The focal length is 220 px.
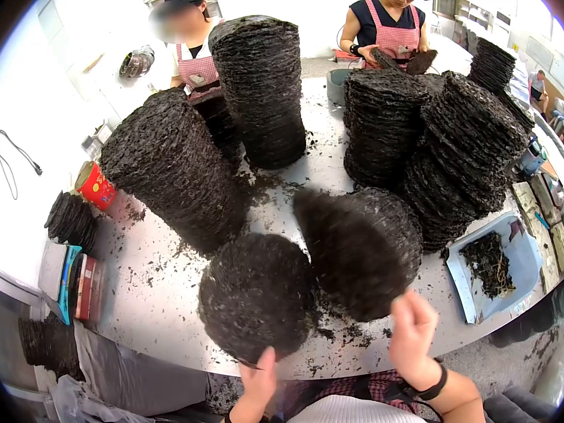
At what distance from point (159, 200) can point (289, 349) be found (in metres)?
0.335

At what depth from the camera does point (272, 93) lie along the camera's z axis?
1.394 feet

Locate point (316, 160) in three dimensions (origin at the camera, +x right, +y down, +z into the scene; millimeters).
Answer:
(107, -160, 661)

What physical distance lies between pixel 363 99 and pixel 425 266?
42.8 centimetres

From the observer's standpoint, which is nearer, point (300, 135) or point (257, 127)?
point (257, 127)

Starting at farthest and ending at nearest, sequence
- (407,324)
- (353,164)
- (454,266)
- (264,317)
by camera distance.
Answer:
1. (353,164)
2. (454,266)
3. (264,317)
4. (407,324)

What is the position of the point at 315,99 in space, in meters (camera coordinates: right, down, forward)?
(0.138, -0.472, 0.818)

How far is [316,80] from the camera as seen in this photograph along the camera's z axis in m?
0.909

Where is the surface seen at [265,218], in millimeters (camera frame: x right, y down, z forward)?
(-43, 18, 588)

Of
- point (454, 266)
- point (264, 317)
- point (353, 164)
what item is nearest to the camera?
point (264, 317)

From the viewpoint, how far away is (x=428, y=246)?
0.447 metres

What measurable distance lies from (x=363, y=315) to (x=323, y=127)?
2.134 ft

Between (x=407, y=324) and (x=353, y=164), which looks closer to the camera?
(x=407, y=324)

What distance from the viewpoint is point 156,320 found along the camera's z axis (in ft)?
1.595

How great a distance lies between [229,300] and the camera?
261 millimetres

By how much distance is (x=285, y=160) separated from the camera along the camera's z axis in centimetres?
64.3

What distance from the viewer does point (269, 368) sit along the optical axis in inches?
9.10

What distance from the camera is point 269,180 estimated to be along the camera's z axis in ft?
2.118

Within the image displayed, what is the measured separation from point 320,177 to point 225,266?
0.433 meters

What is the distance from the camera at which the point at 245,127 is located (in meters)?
0.541

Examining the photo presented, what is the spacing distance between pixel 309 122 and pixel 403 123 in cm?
42.3

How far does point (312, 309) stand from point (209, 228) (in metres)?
0.287
